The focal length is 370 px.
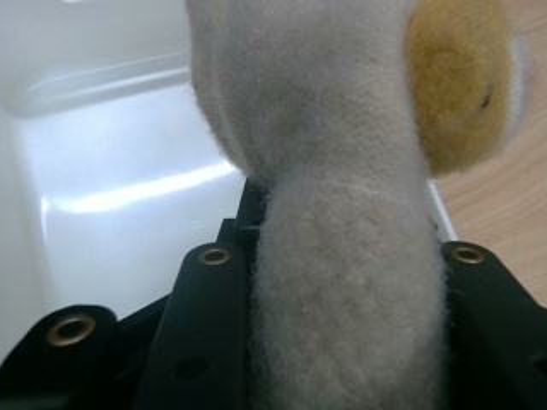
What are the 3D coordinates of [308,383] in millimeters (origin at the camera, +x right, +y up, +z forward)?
(6, -29, 61)

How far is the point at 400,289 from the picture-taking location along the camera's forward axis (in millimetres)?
64

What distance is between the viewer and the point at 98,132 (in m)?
0.256

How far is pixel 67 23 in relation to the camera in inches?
9.64

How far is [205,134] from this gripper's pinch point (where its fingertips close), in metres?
0.172

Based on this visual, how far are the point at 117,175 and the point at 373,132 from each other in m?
0.217

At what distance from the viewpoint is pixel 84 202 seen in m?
0.242

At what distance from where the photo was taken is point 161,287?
231 millimetres

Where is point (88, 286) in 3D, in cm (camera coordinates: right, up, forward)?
(-11.1, -4.9, 22.9)

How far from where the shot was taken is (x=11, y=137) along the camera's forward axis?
0.247 metres

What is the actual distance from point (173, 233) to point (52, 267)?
0.073 m

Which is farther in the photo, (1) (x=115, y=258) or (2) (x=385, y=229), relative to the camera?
(1) (x=115, y=258)

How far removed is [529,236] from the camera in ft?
0.864

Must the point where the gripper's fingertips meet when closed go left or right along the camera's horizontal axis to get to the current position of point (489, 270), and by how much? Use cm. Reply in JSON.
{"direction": "right", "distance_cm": 3.3}

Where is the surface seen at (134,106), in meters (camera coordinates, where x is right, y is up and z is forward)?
(-0.097, 0.069, 0.264)

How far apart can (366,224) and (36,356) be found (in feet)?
0.186

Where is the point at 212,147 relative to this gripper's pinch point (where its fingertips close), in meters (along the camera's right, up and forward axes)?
(-0.052, 0.035, 0.154)

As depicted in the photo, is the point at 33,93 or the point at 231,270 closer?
the point at 231,270

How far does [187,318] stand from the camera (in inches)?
2.48

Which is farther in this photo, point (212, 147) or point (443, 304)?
point (212, 147)

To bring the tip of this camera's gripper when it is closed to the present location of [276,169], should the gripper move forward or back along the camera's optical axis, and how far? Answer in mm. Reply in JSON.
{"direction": "back", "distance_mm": 25}

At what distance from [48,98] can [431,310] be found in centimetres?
28.1

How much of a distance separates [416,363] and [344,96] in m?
0.049

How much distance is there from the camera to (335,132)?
70mm

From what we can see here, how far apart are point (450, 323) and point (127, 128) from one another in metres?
0.245

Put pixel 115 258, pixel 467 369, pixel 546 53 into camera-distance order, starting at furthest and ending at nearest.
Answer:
pixel 546 53 > pixel 115 258 > pixel 467 369

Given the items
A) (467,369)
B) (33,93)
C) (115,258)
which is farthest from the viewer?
(33,93)
